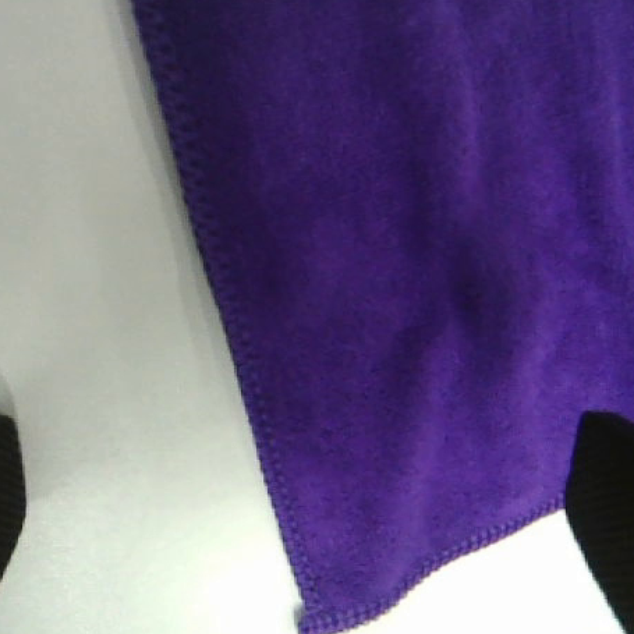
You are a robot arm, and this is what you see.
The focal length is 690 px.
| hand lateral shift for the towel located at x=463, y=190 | right by 33 mm |
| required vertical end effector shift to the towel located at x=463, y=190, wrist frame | up by 42 mm |
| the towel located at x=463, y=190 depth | 134 mm |
